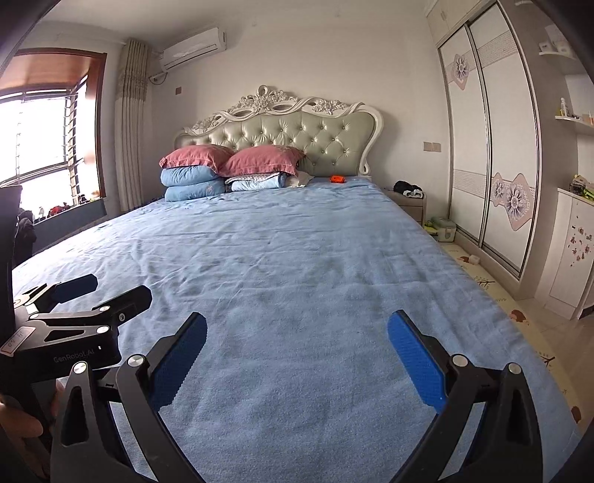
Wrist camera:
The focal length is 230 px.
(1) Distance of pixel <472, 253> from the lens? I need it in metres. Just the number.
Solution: 1.48
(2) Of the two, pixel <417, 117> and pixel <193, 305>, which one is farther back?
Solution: pixel <417, 117>
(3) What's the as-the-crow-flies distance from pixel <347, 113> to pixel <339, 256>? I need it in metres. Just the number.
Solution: 1.79
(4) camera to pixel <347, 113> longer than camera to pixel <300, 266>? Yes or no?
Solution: yes
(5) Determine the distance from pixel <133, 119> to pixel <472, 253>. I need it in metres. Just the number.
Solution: 3.44
